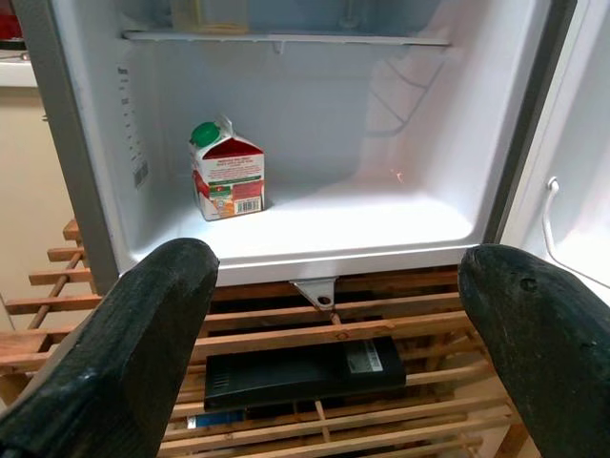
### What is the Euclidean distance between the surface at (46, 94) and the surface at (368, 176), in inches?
about 15.4in

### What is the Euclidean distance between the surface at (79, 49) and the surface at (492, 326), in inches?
about 12.0in

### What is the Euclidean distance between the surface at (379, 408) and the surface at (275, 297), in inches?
about 8.8in

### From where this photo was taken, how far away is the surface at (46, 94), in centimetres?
about 27.6cm

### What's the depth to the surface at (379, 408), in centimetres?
about 48.5cm

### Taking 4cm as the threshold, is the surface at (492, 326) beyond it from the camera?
yes

